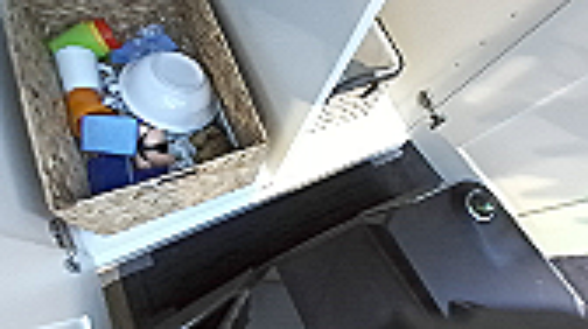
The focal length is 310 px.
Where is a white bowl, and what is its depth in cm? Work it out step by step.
Location: (166, 92)
Edge pixels: (153, 53), (179, 130)
Span in the image = √((179 − 153)² + (130 − 53)²) = 81 px
True span ≈ 15.2 cm
Distance from the camera = focal length × true span ÷ span in the image = 310 × 15.2 ÷ 81 = 58.2 cm
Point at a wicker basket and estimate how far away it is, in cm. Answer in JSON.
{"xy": [113, 211], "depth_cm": 47.3}
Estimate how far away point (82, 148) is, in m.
0.588
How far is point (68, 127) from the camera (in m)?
0.579
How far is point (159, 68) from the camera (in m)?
0.594
